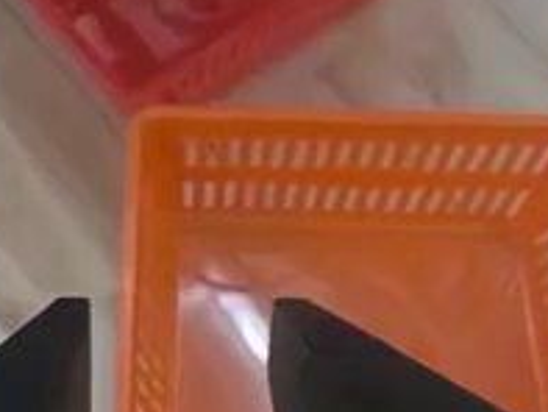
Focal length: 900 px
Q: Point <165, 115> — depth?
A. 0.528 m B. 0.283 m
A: B
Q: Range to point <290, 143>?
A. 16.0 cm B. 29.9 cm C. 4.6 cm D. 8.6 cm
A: B
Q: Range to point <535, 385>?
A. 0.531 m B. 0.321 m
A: B
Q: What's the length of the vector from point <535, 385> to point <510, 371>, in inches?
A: 0.3 in
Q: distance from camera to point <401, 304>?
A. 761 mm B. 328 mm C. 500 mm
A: B
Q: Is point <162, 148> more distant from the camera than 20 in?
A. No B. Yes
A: A
